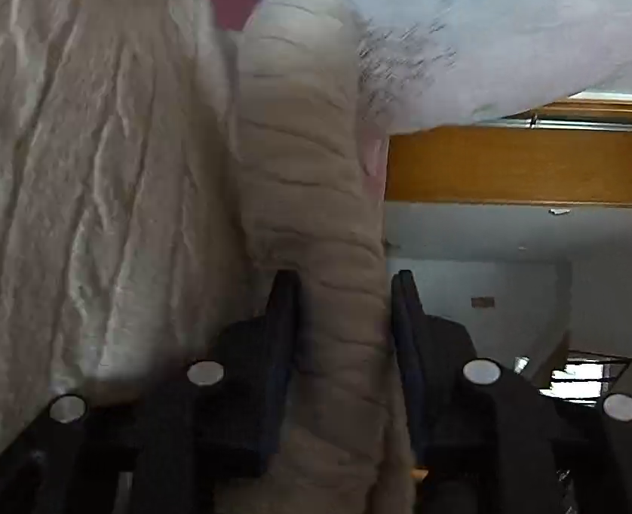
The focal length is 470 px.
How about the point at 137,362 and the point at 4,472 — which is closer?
the point at 4,472

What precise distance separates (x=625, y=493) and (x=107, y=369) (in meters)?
0.10

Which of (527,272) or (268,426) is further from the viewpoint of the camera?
(527,272)

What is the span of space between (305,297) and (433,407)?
50 millimetres

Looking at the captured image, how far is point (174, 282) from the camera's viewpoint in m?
0.11

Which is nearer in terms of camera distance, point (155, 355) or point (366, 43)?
point (155, 355)

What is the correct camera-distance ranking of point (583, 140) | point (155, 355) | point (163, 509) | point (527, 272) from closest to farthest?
point (163, 509), point (155, 355), point (583, 140), point (527, 272)

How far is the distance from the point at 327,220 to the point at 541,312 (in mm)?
4261

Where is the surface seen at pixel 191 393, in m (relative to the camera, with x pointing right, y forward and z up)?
(-0.023, 0.080, -0.025)

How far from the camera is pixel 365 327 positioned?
121 millimetres

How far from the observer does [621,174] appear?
1.45 metres

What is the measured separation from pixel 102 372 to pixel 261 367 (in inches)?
1.32

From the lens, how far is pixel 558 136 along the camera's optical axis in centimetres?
150.6

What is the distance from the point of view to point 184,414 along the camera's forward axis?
0.07 m

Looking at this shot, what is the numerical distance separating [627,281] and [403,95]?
3880 mm

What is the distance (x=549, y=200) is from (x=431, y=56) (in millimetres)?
1466

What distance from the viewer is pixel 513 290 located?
396.9 cm

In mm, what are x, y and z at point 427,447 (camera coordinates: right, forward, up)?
(18, 73, -33)

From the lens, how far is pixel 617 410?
6.8 cm

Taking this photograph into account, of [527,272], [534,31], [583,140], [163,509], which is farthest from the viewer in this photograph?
[527,272]

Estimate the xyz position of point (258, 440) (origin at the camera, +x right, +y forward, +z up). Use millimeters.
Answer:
(-10, 75, -32)

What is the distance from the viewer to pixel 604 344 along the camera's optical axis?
127.50 inches

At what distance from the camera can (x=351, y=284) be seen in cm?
12.3
